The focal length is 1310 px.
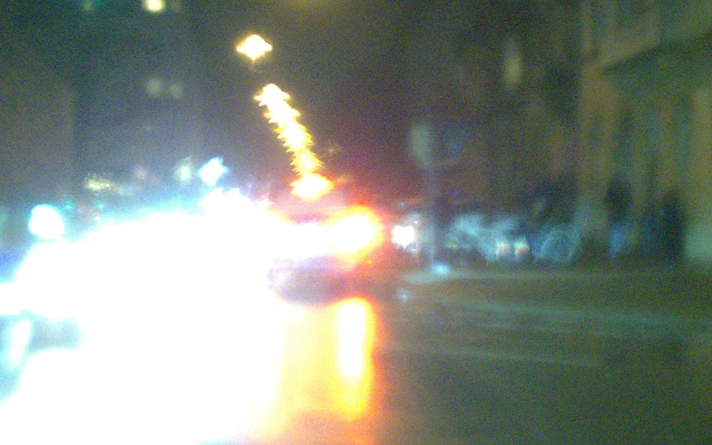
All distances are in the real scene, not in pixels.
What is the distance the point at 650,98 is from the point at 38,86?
43.2 meters

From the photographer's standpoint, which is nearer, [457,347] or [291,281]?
[457,347]

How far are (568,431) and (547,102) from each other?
118 ft

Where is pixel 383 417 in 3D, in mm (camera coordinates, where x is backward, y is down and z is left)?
(-9041, 1339, -192)

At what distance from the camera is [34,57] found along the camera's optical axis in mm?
67632

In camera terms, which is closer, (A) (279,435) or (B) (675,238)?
(A) (279,435)

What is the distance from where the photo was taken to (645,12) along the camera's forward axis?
35.5 meters

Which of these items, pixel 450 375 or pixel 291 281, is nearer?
pixel 450 375

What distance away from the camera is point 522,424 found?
8655 mm

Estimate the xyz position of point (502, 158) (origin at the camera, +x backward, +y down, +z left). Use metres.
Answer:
(-59.33, -2.89, -6.66)

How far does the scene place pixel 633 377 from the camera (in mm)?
11482

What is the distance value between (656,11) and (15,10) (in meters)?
40.4

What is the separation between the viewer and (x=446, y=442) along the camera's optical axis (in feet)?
25.8

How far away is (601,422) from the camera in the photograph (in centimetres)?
900

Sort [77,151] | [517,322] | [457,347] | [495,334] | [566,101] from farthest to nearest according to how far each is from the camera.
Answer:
[77,151] → [566,101] → [517,322] → [495,334] → [457,347]

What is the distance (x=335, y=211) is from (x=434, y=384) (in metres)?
13.2

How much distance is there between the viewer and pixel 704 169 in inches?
1107

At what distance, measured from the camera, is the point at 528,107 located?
52274mm

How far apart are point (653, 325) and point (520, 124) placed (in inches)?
1414

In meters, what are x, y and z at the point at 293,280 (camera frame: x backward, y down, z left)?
(-23.52, 1.04, 1.12)

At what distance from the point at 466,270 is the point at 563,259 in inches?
126

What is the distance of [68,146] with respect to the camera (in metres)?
70.3

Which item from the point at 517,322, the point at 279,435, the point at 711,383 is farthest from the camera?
the point at 517,322
